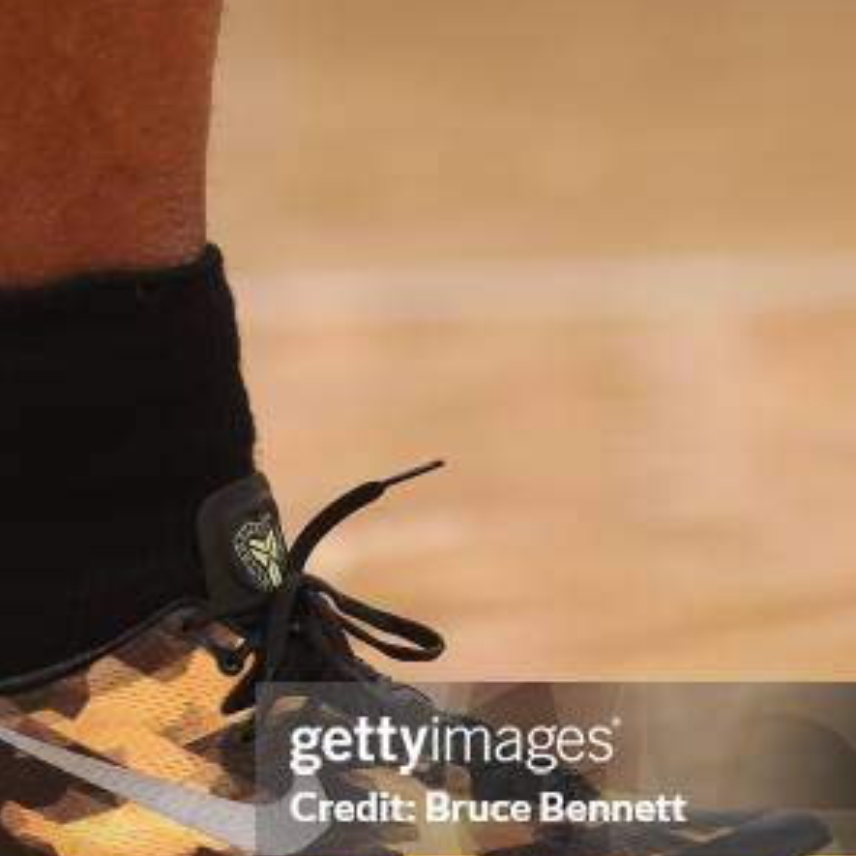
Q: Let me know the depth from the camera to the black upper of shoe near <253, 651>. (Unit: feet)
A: 4.8 feet
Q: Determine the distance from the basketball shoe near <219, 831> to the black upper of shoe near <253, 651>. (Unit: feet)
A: 0.2 feet
